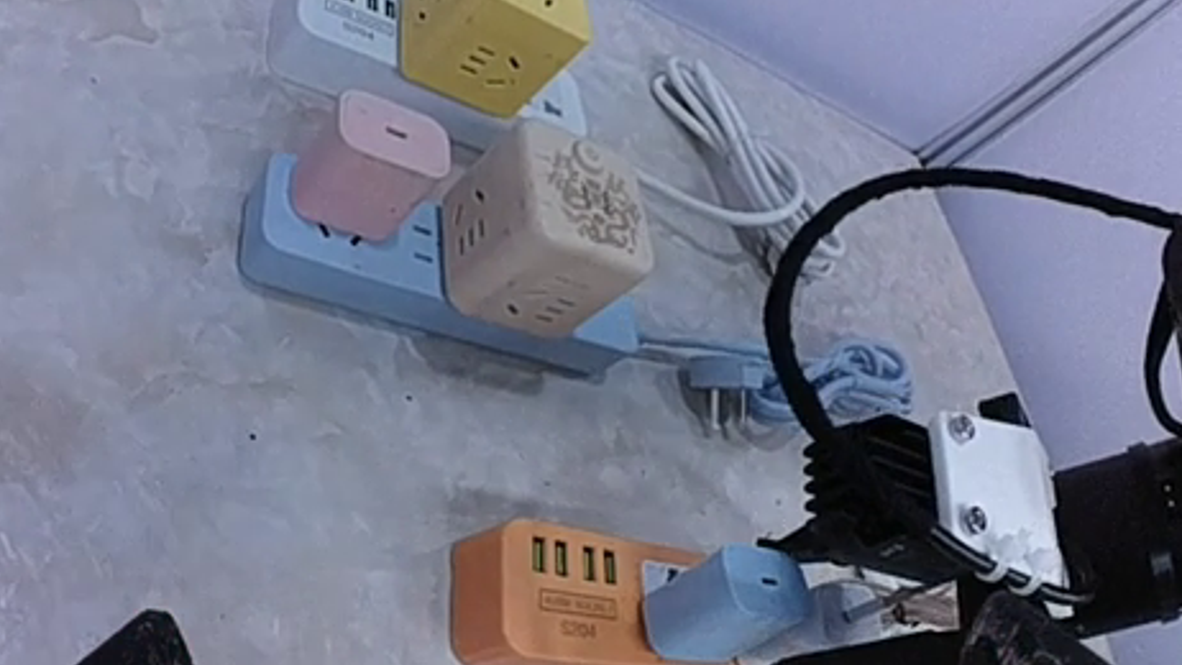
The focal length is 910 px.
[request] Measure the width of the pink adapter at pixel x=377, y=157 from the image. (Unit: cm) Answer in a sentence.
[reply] The estimated width of the pink adapter at pixel x=377, y=157 is 4.1 centimeters.
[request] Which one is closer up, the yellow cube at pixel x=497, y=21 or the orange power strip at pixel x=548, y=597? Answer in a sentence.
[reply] Looking at the yellow cube at pixel x=497, y=21 and the orange power strip at pixel x=548, y=597, the camera sits closer to the orange power strip.
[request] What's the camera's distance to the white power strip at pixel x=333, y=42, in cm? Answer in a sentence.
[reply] In camera coordinates, the white power strip at pixel x=333, y=42 has a depth of 36.6 centimeters.
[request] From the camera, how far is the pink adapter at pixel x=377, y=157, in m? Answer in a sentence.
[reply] The range from the camera to the pink adapter at pixel x=377, y=157 is 0.288 meters.
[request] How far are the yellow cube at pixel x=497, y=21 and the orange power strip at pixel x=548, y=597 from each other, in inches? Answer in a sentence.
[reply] Taking depth into account, the yellow cube at pixel x=497, y=21 and the orange power strip at pixel x=548, y=597 are 8.6 inches apart.
